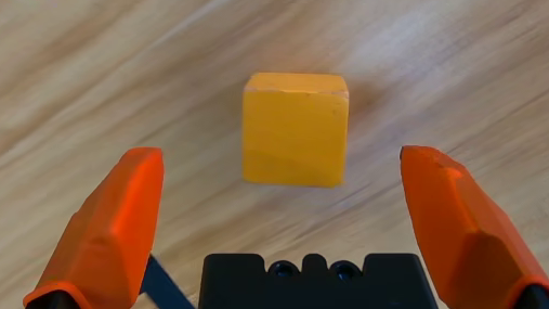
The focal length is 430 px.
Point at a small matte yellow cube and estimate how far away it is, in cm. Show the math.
Location: (295, 112)
Opposite edges: (243, 128), (346, 131)
Apparent size = √((346 − 243)² + (131 − 128)²) = 103 px
True size ≈ 4.0 cm
Depth = focal length × true size ÷ apparent size = 430 × 4.0 ÷ 103 = 16.7 cm
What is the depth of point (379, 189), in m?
0.210
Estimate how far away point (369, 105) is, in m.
0.198
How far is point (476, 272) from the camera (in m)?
0.104
